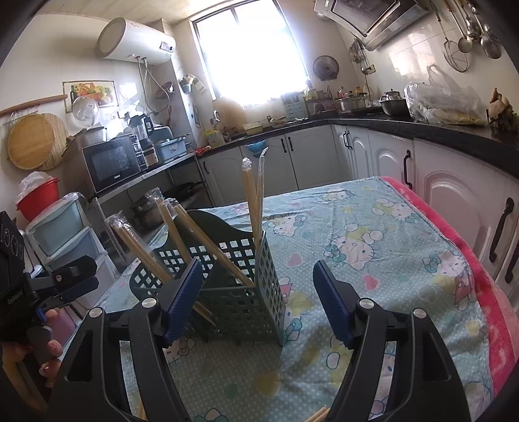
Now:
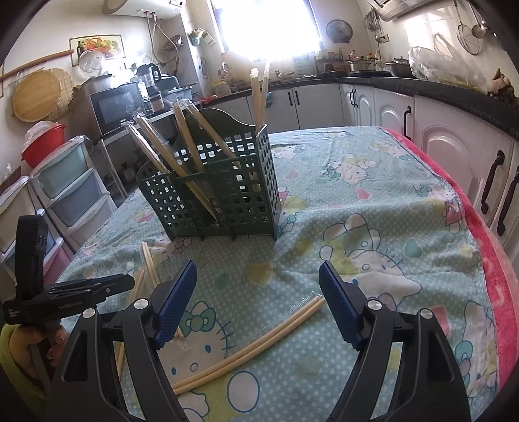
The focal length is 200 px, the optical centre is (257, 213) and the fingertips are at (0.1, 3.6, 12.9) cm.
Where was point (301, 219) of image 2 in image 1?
[306, 326]
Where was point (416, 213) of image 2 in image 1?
[425, 301]
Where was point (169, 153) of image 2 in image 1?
[156, 263]
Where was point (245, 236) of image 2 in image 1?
[249, 342]
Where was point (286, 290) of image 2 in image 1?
[294, 400]
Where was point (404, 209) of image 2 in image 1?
[413, 300]
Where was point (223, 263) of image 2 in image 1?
[231, 372]
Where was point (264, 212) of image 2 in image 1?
[266, 322]
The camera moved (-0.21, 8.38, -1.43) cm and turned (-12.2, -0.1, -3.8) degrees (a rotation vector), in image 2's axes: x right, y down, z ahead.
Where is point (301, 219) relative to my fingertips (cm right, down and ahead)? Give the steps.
Same point in image 1: (306, 326)
Lens distortion: too large to triangulate
Depth ≈ 24.6 cm
Right of the camera = (x - centre x) * depth / focal length = (301 - 257) * 24.6 / 200 = 5.4 cm
Down from the camera = (y - centre y) * depth / focal length = (219 - 213) * 24.6 / 200 = 0.7 cm
Offset = (right, down, depth) - fingertips = (5.4, 0.7, 24.6) - (0.1, 3.6, 12.9) = (5.3, -2.9, 11.7) cm
Between the fingers? no
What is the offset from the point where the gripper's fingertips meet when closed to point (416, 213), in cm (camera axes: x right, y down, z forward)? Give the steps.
Same point in image 1: (425, 301)
Lens distortion: too large to triangulate
Depth ≈ 19.5 cm
Right of the camera ≈ 20.2 cm
Down from the camera ≈ -0.1 cm
Offset = (right, down, depth) - fingertips = (20.2, -0.1, 19.5) - (0.1, 3.6, 12.9) = (20.1, -3.7, 6.6) cm
Between the fingers? no
